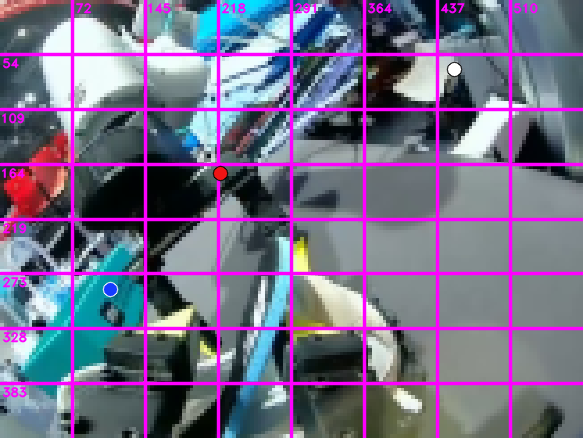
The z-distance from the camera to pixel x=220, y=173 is 169 mm.
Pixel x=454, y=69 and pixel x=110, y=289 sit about 1991 mm from each other.
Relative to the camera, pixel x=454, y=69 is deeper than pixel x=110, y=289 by 796 mm.
